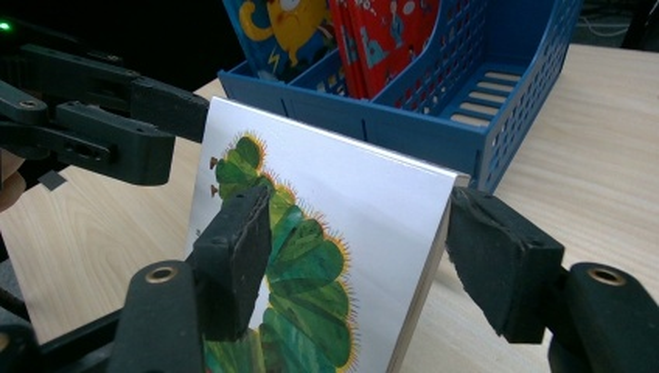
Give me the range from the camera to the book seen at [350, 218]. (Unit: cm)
10.2 cm.
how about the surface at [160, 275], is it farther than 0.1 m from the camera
No.
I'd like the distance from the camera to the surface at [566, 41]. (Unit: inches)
12.9 in.
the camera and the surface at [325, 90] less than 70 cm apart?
Yes.
